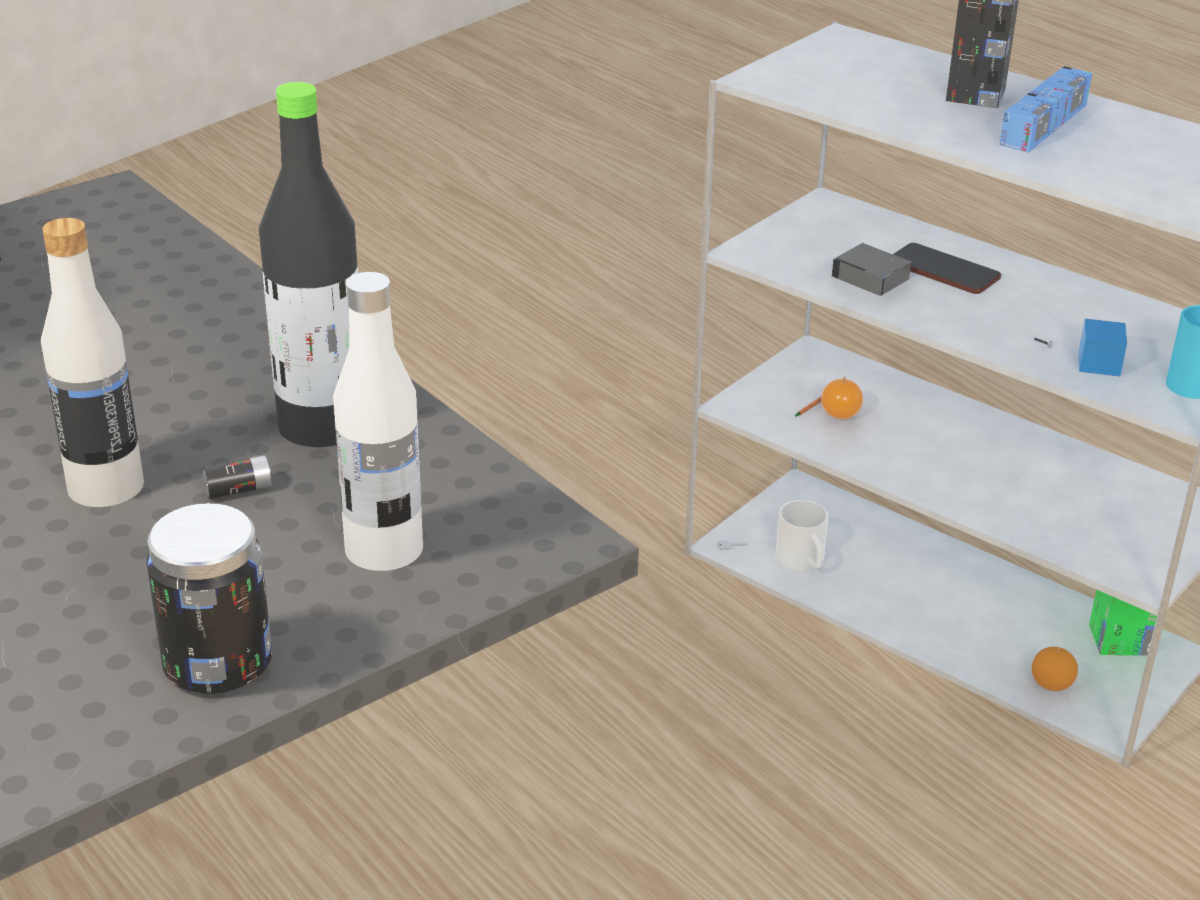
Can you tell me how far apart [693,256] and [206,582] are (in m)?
2.67

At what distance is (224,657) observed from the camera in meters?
1.22

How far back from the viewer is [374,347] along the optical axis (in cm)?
126.7

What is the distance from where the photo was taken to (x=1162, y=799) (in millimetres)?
2445

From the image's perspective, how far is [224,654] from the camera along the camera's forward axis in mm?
1214

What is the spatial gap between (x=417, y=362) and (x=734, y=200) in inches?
38.33

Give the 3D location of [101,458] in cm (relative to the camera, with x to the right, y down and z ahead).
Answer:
(-38.9, 0.7, 139.6)

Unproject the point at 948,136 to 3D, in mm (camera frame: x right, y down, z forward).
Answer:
(449, -404, 2308)

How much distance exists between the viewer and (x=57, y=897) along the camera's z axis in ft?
7.43

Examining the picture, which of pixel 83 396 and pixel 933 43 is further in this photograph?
pixel 933 43

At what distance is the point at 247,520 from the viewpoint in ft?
3.98

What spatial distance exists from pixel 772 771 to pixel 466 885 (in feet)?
1.52

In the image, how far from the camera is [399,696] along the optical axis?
2.59m

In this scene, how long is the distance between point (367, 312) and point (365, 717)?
1.40 metres

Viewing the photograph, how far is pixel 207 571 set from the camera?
1.18 m

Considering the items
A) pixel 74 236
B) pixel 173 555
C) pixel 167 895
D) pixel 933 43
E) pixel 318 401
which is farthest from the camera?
pixel 933 43

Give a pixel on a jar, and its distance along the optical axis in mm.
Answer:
(209, 598), 1186 mm

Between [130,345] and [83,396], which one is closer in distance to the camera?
[83,396]
